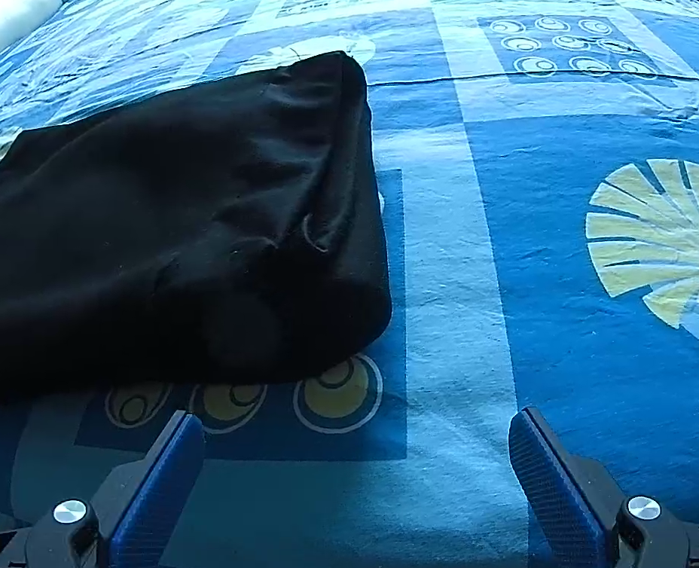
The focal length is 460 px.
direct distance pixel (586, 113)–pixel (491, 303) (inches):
6.8
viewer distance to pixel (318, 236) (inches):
6.1
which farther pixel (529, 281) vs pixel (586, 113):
pixel (586, 113)
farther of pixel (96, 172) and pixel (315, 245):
pixel (96, 172)
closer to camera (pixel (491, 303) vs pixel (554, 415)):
pixel (554, 415)
